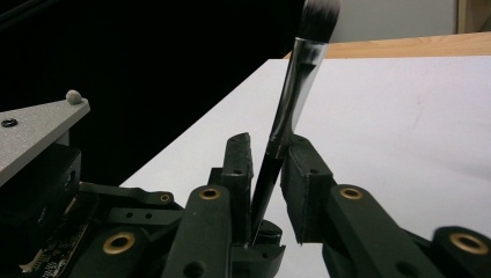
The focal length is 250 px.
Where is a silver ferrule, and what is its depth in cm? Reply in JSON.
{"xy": [309, 50], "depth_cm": 7.0}
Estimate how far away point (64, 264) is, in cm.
10.5
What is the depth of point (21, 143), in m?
0.08
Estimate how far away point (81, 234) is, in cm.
11.6
